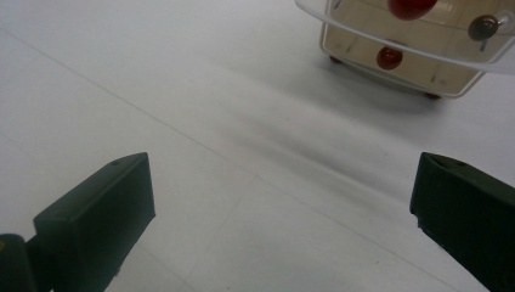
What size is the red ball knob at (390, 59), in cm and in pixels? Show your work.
Real span ≈ 1.7 cm
Edge pixels: (377, 55), (400, 63)
Apparent span = √((400 − 377)² + (63 − 55)²) = 24 px
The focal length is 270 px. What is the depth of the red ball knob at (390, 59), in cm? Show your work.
Distance from the camera = focal length × real span ÷ apparent span = 270 × 1.7 ÷ 24 = 19.1 cm
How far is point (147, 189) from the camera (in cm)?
8.7
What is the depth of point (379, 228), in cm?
19.0
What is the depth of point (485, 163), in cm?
20.6
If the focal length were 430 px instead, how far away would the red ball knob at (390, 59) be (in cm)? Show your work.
Distance from the camera = focal length × real span ÷ apparent span = 430 × 1.7 ÷ 24 = 30.5 cm
